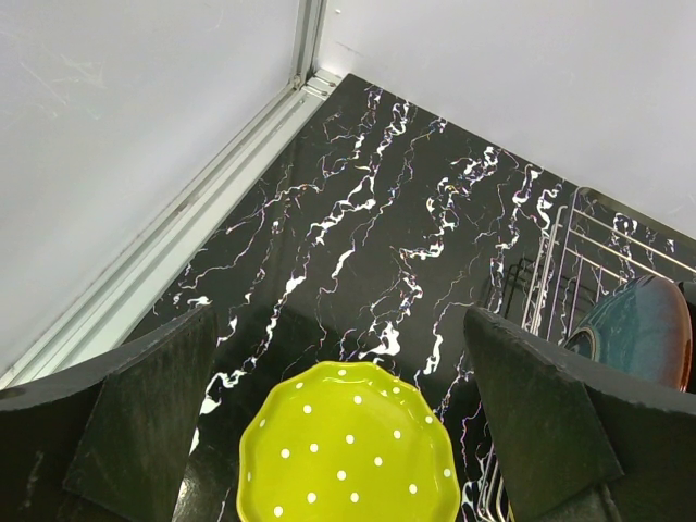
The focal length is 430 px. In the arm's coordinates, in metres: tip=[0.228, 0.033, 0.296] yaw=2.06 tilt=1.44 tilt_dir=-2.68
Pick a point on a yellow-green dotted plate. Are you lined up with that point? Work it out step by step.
Yellow-green dotted plate: pixel (344, 443)
Spot straight below the gripper: (281, 445)
Offset right in the picture: about 0.057 m
Offset up in the picture: about 0.006 m
Picture right, in the arm's axes = (cos(yaw), sin(yaw)) = (cos(2.06), sin(2.06)) = (-0.470, 0.883)
Picture up, in the arm's axes = (-sin(yaw), cos(yaw)) = (-0.883, -0.470)
Move = offset right * picture right + offset up * picture up = 0.057 * (-0.470, 0.883) + 0.006 * (-0.883, -0.470) = (-0.032, 0.048) m
Target = tip + move = (0.228, 0.033) + (-0.032, 0.048) = (0.196, 0.081) m
Distance to move = sqrt((-0.032)^2 + 0.048^2) = 0.058 m
Lined up (within 0.02 m)? 0.058 >= 0.02, so no
